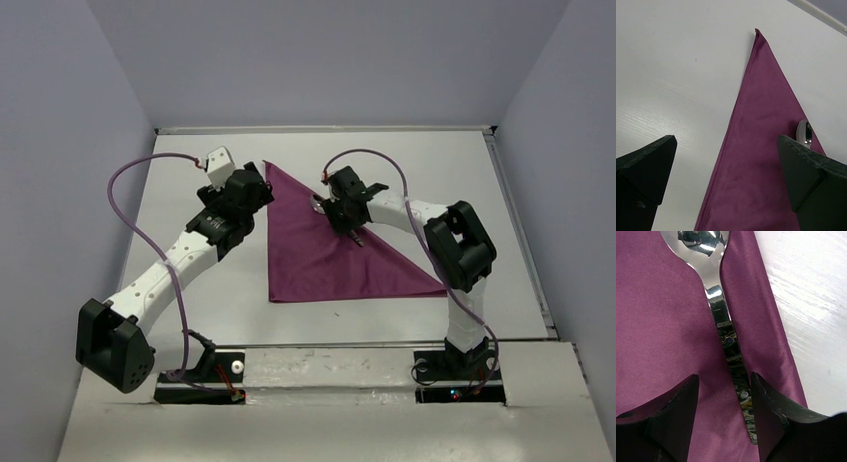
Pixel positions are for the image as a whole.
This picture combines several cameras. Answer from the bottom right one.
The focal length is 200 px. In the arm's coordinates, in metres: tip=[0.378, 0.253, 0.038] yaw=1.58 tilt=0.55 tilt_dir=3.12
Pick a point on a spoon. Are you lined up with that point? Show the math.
Spoon: pixel (725, 338)
Spot straight below the gripper: (724, 374)
Error right in the image ≈ 0.001 m
Error up in the image ≈ 0.030 m
Image right, in the arm's axes = (cos(yaw), sin(yaw)) = (cos(1.58), sin(1.58)) = (-0.009, 1.000)
Image up, in the arm's axes = (-sin(yaw), cos(yaw)) = (-1.000, -0.009)
Move = error right * image right + error up * image up = 0.001 * (-0.009, 1.000) + 0.030 * (-1.000, -0.009) = (-0.030, 0.001) m
Target = tip + move = (0.378, 0.253) + (-0.030, 0.001) = (0.348, 0.254) m
Length of the move = sqrt((-0.030)^2 + 0.001^2) = 0.030 m
Lined up (within 0.02 m)? 0.030 >= 0.02, so no
